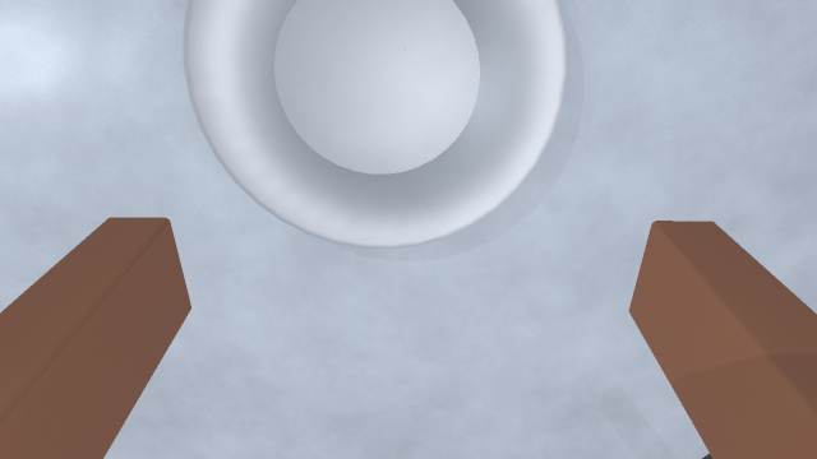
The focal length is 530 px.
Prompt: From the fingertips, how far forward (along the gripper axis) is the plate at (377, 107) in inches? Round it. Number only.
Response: 7

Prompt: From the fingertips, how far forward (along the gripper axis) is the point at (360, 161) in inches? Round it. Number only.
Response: 7

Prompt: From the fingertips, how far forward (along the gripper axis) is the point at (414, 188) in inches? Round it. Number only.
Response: 7

